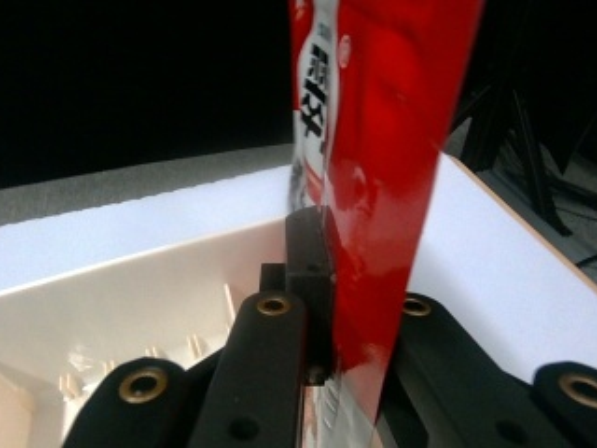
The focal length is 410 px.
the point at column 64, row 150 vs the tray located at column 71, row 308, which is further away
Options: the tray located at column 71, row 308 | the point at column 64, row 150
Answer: the point at column 64, row 150
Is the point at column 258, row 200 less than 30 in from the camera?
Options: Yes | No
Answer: Yes
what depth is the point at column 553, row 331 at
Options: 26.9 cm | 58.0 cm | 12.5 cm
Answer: 26.9 cm
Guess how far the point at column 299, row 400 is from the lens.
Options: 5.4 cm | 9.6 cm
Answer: 5.4 cm
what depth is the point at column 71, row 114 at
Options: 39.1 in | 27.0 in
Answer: 39.1 in
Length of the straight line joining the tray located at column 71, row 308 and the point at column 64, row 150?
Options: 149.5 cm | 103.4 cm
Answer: 103.4 cm
